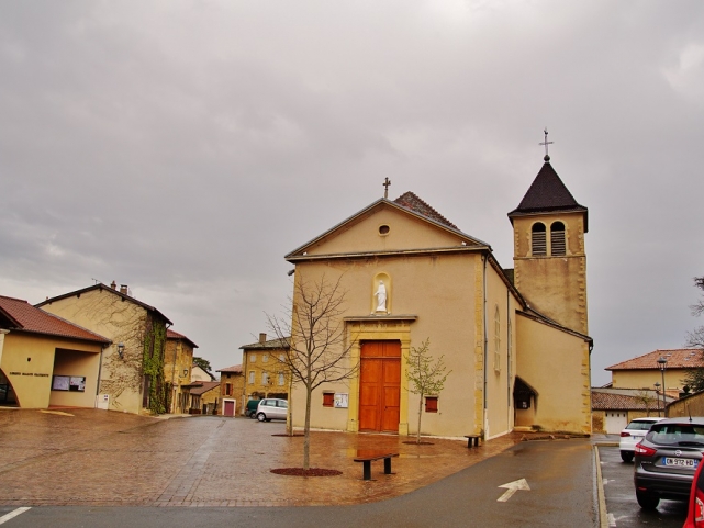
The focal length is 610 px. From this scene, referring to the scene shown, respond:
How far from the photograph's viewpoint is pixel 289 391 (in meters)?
23.5

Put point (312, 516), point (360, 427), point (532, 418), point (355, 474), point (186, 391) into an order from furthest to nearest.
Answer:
point (186, 391) → point (532, 418) → point (360, 427) → point (355, 474) → point (312, 516)

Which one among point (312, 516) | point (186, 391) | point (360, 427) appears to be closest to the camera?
point (312, 516)

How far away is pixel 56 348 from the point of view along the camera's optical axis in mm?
28221

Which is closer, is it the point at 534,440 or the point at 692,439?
the point at 692,439

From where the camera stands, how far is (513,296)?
3070 cm

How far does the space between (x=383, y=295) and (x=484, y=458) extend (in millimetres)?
8753

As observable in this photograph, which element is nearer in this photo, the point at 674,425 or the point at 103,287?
the point at 674,425

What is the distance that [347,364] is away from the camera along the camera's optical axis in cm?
2360

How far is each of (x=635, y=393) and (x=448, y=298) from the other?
4053 centimetres

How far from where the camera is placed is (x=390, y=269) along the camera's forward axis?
78.3 ft

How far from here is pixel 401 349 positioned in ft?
75.8

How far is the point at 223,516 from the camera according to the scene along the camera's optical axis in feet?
26.5

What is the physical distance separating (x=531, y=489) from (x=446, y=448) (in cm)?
731

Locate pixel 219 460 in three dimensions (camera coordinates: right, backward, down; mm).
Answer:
(-2936, -13547, 4350)

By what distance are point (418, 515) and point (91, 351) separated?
2513cm

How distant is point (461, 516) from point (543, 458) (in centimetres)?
920

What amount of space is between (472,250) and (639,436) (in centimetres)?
862

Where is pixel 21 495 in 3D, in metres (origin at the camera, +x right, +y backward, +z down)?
(-4.82, -8.99, 3.38)

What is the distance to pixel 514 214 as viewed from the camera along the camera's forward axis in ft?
123

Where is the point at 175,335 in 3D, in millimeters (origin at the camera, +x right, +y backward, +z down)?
(-13448, -46693, 5438)

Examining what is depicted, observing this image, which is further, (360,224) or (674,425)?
(360,224)

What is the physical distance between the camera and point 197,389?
72.2 metres
